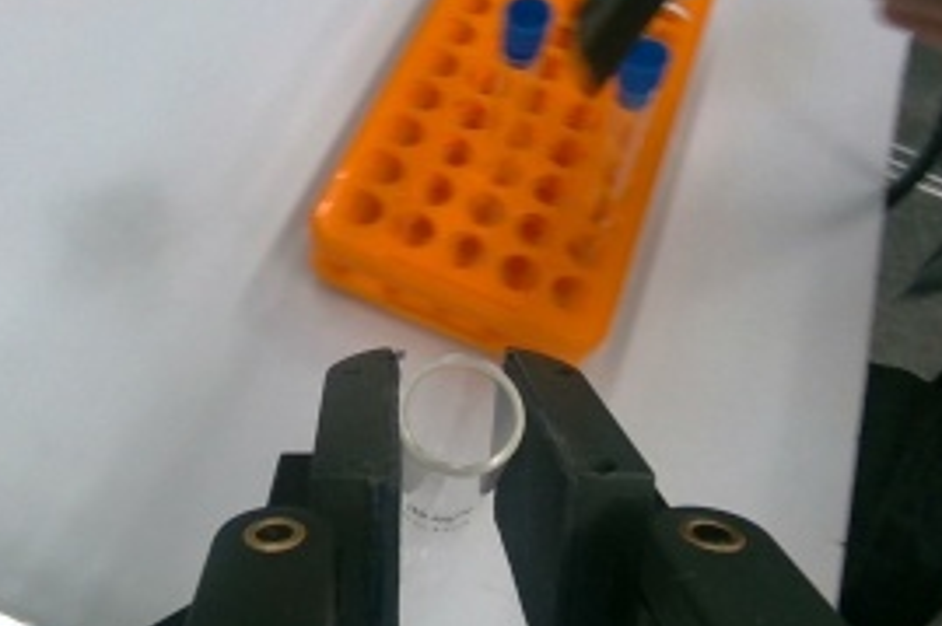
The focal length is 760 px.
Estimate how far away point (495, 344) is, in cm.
31.6
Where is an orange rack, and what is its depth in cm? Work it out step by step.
Location: (460, 190)
Edges: (379, 92), (657, 178)
Size in the image = √((657 - 379)² + (178 - 92)²) = 291 px
Actual size ≈ 12.5 cm
Distance from the camera = focal length · actual size / size in the image = 760 · 12.5 / 291 = 32.6 cm
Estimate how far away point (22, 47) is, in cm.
38.4
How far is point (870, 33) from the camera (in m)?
0.45
